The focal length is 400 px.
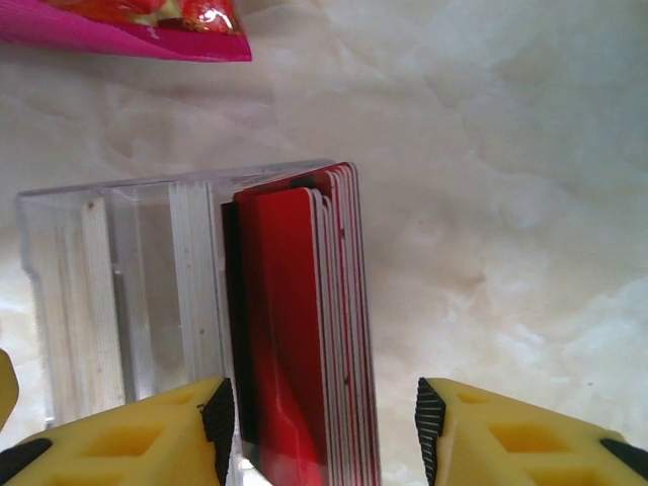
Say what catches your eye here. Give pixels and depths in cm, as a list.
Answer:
- red cards (290, 324): 9.3 cm

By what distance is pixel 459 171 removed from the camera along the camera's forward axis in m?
0.16

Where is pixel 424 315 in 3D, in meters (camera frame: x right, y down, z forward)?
(0.042, 0.028, 0.165)

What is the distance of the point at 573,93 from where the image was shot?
0.16 meters

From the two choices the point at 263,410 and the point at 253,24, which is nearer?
the point at 263,410

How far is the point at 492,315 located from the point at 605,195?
6.6 cm

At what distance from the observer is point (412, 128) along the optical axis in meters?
0.16

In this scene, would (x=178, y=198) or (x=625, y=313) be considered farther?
(x=625, y=313)

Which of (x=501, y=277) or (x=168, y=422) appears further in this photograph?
(x=501, y=277)

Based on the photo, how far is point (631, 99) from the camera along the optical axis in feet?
0.51

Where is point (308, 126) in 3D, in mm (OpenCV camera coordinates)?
(-6, -49, 161)

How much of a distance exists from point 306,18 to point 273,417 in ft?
0.48

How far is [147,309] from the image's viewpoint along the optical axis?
0.548 feet

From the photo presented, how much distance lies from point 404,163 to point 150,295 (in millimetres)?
119

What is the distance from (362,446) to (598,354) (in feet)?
0.42

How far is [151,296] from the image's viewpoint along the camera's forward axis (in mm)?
167

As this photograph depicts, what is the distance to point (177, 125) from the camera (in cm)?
16.3

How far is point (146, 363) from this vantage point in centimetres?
16.9
